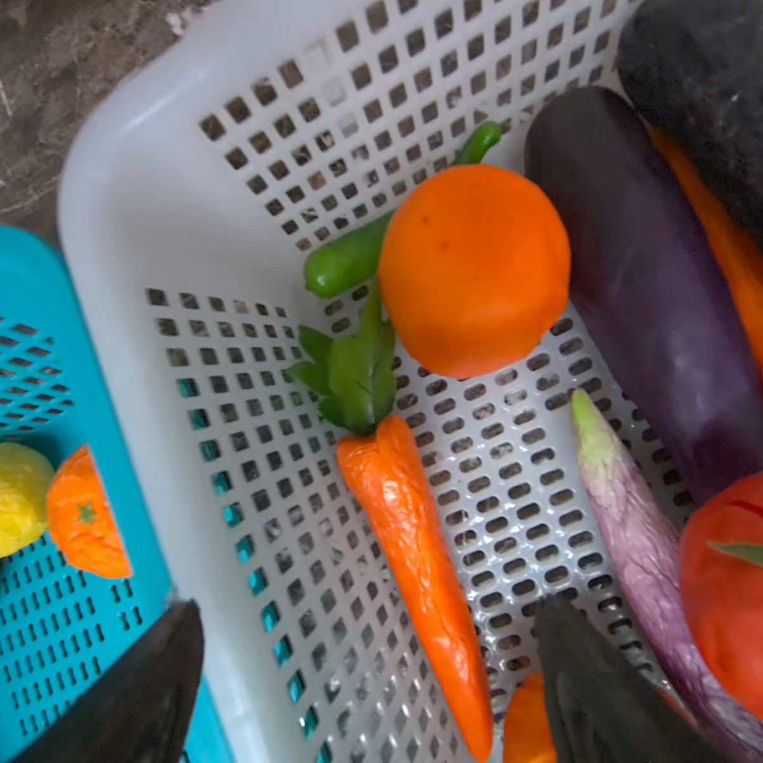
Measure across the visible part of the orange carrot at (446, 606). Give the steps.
Actual size ≈ 12.1 cm
Endpoints: (369, 437), (489, 700)
Apparent size = √((489 - 369)² + (700 - 437)²) = 289 px
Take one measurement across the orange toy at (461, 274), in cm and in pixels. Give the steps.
Actual size ≈ 6.5 cm
Endpoints: (387, 308), (564, 228)
Apparent size = √((564 - 387)² + (308 - 228)²) = 194 px
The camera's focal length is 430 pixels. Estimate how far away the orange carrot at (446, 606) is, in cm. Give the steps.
Depth = focal length · actual size / apparent size = 430 · 12.1 / 289 = 18.0 cm
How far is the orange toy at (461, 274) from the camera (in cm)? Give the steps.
Depth = focal length · actual size / apparent size = 430 · 6.5 / 194 = 14.4 cm
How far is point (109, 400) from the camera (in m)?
0.128
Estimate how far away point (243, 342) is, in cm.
17.4
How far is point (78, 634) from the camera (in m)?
0.245
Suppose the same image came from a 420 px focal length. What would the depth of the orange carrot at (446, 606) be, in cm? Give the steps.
Depth = focal length · actual size / apparent size = 420 · 12.1 / 289 = 17.6 cm
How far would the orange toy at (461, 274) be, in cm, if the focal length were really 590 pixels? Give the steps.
Depth = focal length · actual size / apparent size = 590 · 6.5 / 194 = 19.8 cm
